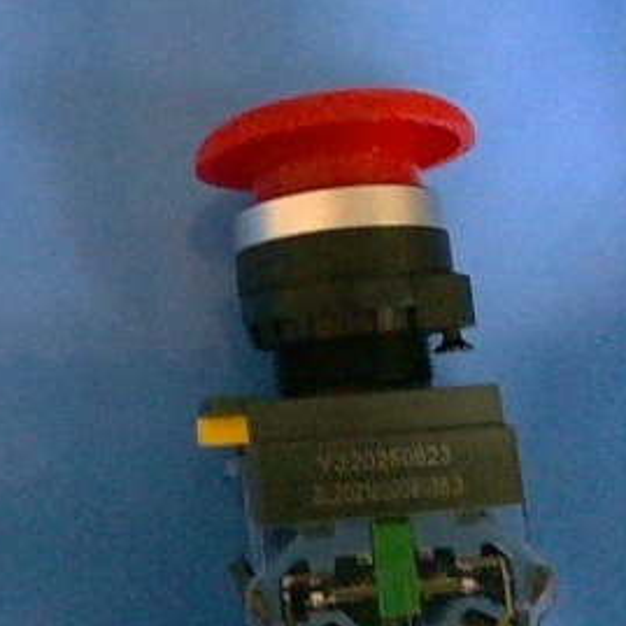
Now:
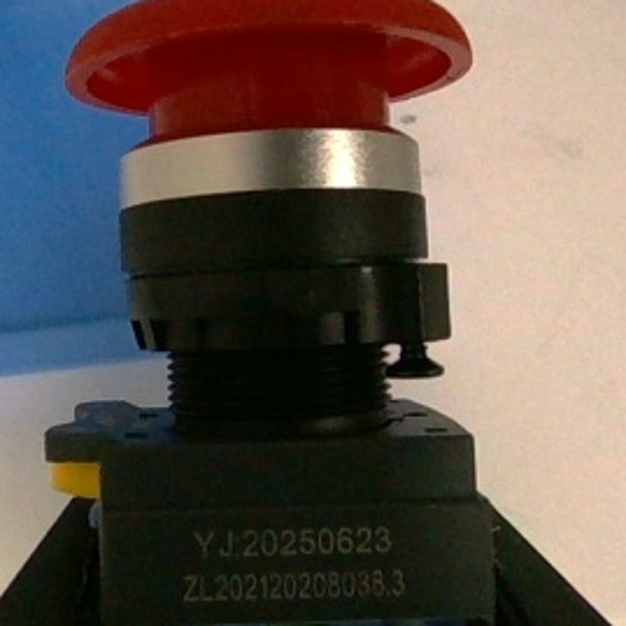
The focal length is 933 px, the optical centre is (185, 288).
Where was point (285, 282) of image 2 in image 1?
moved
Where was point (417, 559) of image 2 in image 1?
on the gripper
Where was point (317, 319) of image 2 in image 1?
moved
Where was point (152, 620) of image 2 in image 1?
on the gripper
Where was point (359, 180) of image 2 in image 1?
moved
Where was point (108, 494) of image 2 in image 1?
on the gripper
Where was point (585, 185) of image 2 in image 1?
out of view
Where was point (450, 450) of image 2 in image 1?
on the gripper
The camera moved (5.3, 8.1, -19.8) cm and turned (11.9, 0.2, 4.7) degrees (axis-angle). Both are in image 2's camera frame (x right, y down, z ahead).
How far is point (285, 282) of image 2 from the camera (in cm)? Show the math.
Match in image 1: it moved, so can't triangulate
Depth: about 7.5 cm
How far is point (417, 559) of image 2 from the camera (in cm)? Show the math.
Match in image 1: it moves with the camera, so can't triangulate
Depth: about 7.1 cm
